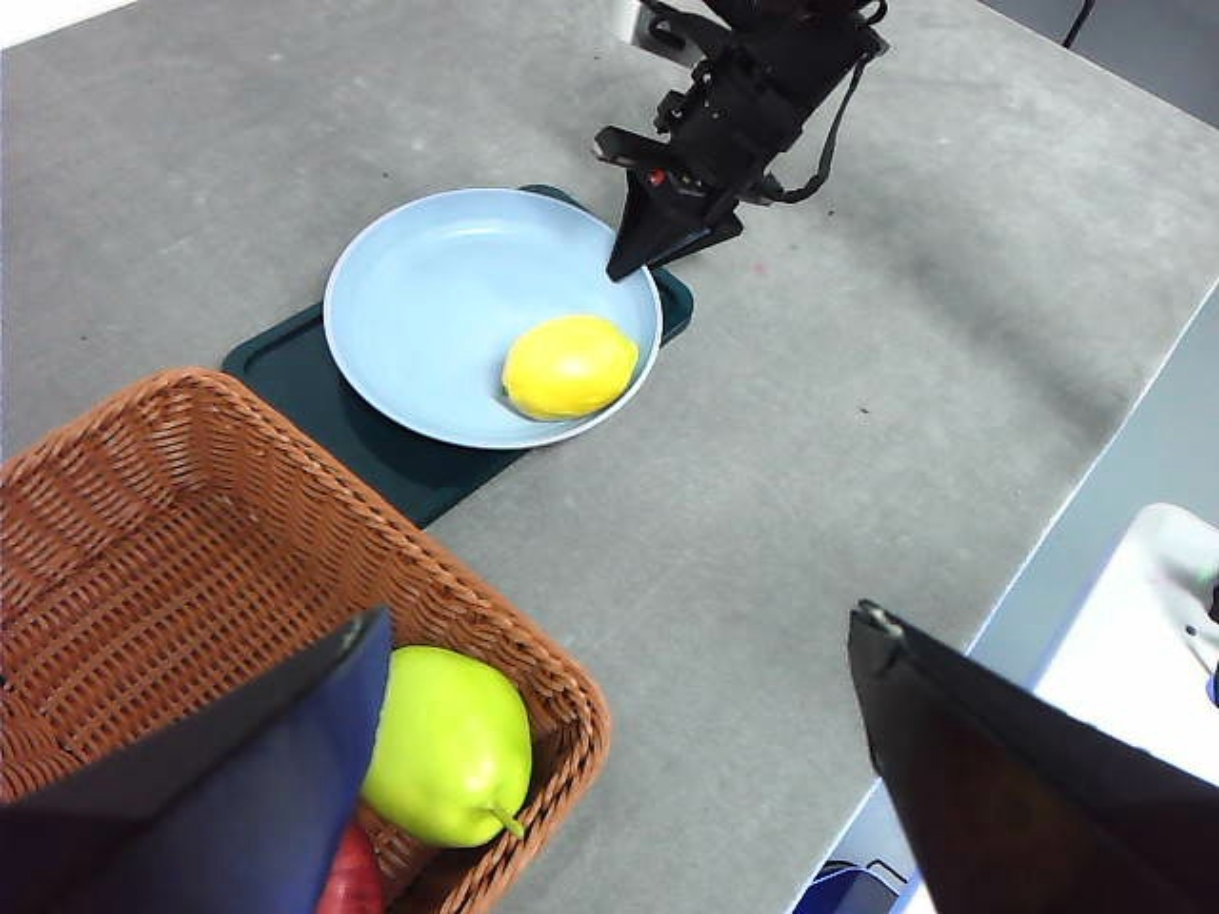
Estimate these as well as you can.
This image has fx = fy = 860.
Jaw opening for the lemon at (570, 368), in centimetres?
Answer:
The lemon at (570, 368): about 8 centimetres.
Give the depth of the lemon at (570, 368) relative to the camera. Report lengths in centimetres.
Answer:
The camera is 49 centimetres from the lemon at (570, 368).
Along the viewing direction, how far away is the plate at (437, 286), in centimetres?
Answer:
The depth is 57 centimetres.
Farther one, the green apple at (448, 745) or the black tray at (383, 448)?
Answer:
The black tray is the more distant one.
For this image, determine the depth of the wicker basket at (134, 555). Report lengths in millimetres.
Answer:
It's about 438 millimetres away.
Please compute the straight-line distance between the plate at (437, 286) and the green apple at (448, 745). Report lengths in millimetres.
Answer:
I get 330 millimetres.
